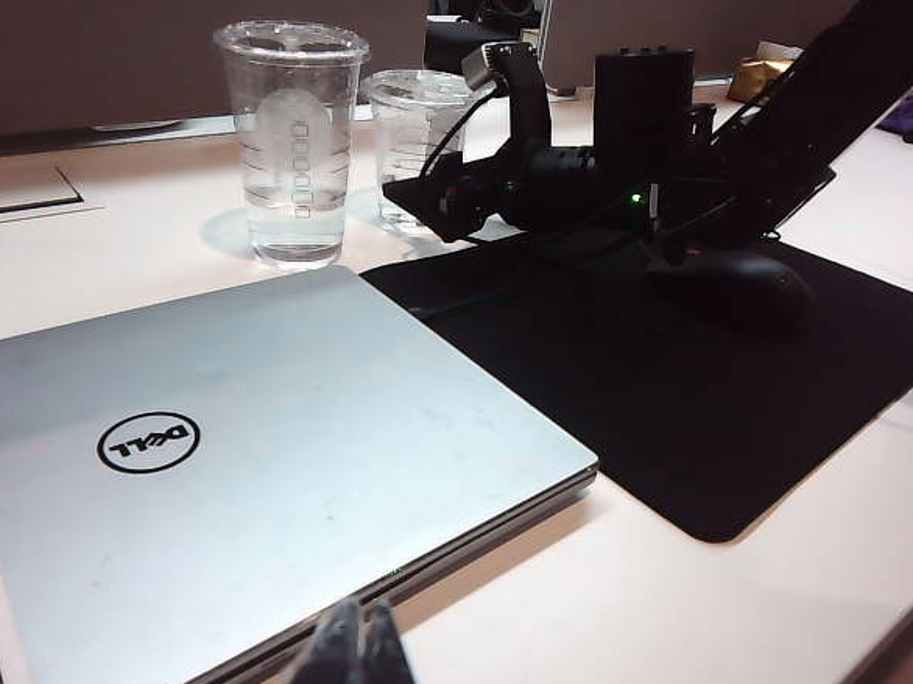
Where's the laptop at pixel (190, 472) relative to the claw, left or right?

It's left for the laptop at pixel (190, 472).

in my own camera frame should I move up or down so I'm pointing straight at the cup at pixel (290, 70)

Shift up.

How far in the gripper's pointing direction does the cup at pixel (290, 70) lie beyond the fingertips?

Something like 375 millimeters.

Along the viewing direction, how far away is the laptop at pixel (190, 472)?

Estimated at 288 millimeters.

Is the cup at pixel (290, 70) positioned to the left or right of the gripper in this frame?

Left, I think.

